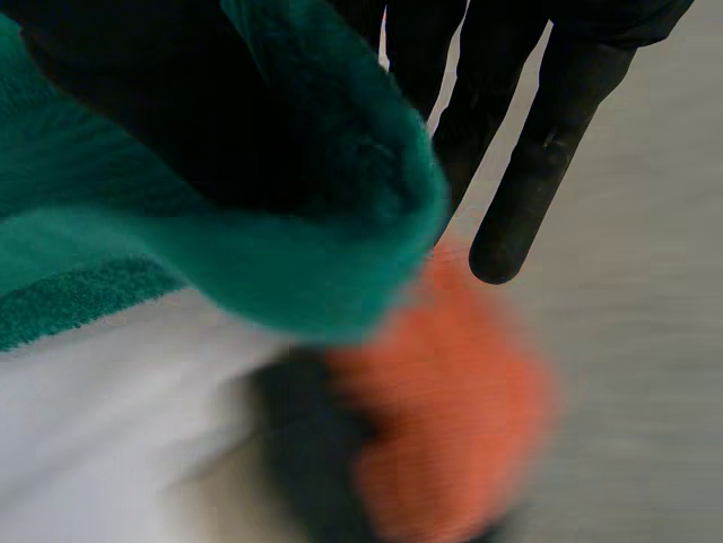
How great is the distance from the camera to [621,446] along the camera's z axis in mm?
630

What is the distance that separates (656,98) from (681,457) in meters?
0.465

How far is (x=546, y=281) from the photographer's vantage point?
61.8 cm

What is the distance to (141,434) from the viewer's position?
1.209ft

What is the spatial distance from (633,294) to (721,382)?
0.475 ft

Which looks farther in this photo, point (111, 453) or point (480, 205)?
point (480, 205)

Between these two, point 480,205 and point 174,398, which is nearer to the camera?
point 174,398

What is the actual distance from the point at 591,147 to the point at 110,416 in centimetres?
58.2

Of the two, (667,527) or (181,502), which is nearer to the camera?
(181,502)

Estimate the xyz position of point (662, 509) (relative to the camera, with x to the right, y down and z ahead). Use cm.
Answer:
(43.3, 34.3, 62.6)

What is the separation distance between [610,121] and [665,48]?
86 millimetres

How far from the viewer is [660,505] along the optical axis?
2.049 ft

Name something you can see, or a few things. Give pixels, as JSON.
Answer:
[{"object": "orange cloth", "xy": [452, 420]}, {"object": "green towel", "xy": [318, 260]}]

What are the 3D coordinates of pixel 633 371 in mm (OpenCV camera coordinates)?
(370, 139, 592)

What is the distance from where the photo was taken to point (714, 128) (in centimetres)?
47.3

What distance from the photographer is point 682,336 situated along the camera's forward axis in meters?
0.548

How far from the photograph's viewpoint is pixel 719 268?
508 mm

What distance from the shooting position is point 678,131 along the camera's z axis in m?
0.489
